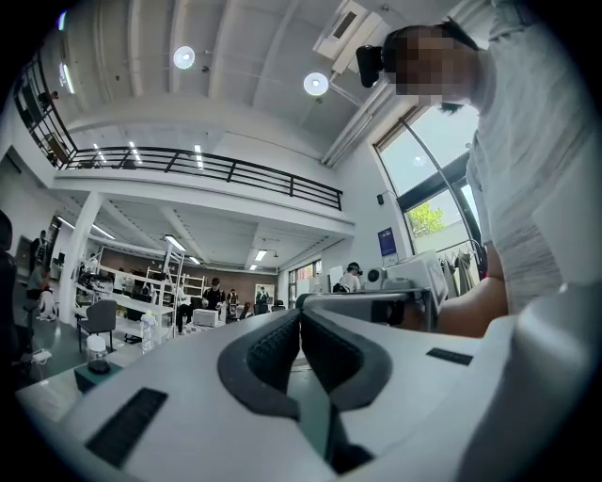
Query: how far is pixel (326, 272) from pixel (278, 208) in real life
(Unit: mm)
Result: 2164
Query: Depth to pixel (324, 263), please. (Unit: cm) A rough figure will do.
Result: 385
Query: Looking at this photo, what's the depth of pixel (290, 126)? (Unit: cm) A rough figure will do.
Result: 309
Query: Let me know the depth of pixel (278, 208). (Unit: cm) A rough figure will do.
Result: 241
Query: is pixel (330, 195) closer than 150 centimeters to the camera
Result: nope
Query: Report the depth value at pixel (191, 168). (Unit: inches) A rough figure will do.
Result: 87
